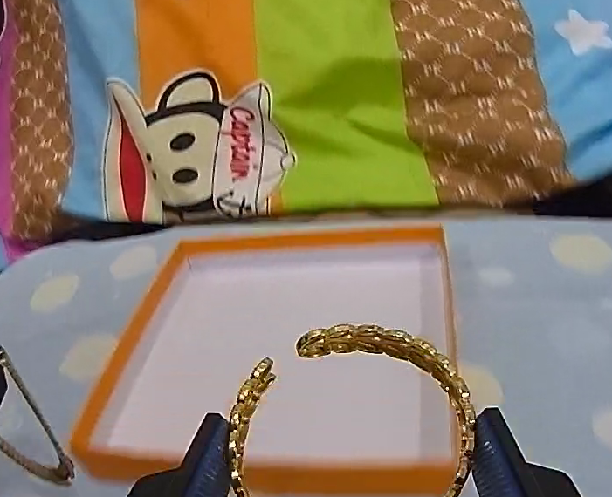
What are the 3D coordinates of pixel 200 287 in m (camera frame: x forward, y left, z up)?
(0.417, 0.083, -0.029)

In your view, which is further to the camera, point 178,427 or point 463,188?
point 463,188

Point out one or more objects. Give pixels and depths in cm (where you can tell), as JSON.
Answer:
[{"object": "box", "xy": [116, 457], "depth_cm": 25.7}, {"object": "gold open bangle", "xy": [352, 444]}]

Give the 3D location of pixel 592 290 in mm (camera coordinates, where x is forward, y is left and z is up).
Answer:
(337, -197, -27)

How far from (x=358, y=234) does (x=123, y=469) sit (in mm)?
231

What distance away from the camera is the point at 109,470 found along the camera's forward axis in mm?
266

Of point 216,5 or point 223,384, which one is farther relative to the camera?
point 216,5

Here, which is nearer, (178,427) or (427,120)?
(178,427)

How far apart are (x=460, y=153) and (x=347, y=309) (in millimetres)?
223

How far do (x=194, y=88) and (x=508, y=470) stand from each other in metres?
0.54

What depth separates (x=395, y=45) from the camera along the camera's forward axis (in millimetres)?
512

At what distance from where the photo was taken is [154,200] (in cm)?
56.8

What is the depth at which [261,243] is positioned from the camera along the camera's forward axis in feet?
1.36

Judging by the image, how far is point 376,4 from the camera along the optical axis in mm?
518

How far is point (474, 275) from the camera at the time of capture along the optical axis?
0.37 metres

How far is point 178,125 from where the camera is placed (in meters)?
0.55

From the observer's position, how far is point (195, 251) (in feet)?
1.40

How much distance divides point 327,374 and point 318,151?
29.3 centimetres
